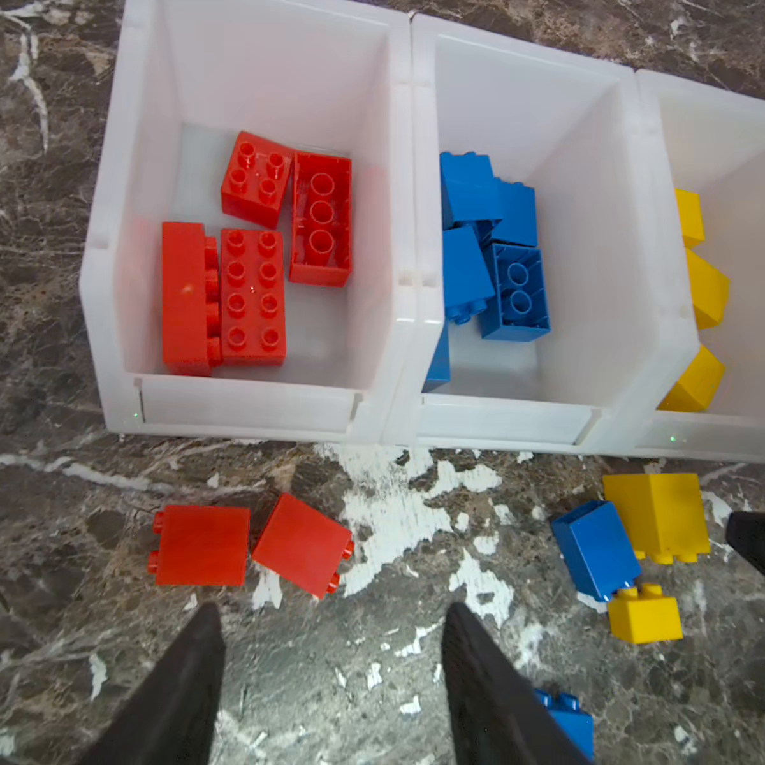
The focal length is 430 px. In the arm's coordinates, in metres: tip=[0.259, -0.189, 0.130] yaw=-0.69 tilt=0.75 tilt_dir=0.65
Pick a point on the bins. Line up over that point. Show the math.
Bins: at (245, 410)
Spot straight below the gripper: (277, 563)
Error right in the picture ≈ -0.018 m
Error up in the picture ≈ 0.061 m
Picture right, in the arm's axes = (cos(yaw), sin(yaw)) = (cos(-0.69), sin(-0.69)) = (0.771, -0.637)
Picture up, in the arm's axes = (-sin(yaw), cos(yaw)) = (0.637, 0.771)
Move = error right * picture right + error up * picture up = -0.018 * (0.771, -0.637) + 0.061 * (0.637, 0.771) = (0.025, 0.058) m
New position = tip + move = (0.259, -0.189) + (0.025, 0.058) = (0.284, -0.131) m
Distance to move = sqrt(0.025^2 + 0.058^2) = 0.063 m
Lined up before the move (within 0.02 m)? 0.063 >= 0.02, so no
